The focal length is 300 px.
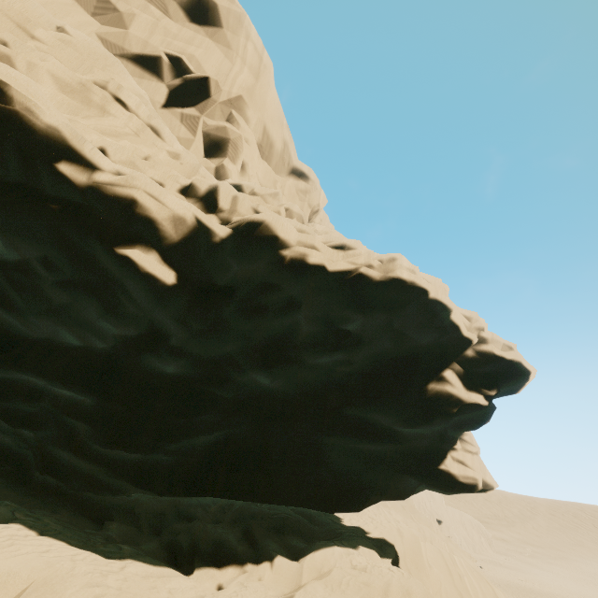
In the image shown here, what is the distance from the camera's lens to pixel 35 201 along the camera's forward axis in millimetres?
5777

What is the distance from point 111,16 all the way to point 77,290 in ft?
68.9

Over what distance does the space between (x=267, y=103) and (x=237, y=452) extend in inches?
945

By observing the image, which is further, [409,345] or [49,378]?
[409,345]

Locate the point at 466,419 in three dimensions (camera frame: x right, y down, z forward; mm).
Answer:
(6100, 4367, 10875)

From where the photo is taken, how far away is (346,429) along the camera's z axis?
10328 mm

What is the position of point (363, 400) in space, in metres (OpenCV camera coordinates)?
(2.15, 3.36, 9.91)

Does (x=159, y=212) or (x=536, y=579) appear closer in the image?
(x=159, y=212)

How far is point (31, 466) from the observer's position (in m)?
10.2

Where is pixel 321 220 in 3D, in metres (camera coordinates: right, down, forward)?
(2.78, -9.60, 36.34)

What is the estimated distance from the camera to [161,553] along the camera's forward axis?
29.1ft

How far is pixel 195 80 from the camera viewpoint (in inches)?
725

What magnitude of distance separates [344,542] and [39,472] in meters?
10.6

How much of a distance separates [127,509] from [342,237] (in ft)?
52.7

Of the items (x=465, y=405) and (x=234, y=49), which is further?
(x=234, y=49)

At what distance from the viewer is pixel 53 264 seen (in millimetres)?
6469

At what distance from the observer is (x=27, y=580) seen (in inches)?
205

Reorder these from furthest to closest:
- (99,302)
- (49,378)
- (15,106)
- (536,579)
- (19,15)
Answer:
(536,579), (19,15), (49,378), (99,302), (15,106)

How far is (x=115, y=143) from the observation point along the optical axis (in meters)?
8.05

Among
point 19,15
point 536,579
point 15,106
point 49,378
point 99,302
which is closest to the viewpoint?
point 15,106

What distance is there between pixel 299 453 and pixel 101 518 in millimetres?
6957

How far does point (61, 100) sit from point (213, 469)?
12.4 meters

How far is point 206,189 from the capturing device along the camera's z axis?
28.4 feet
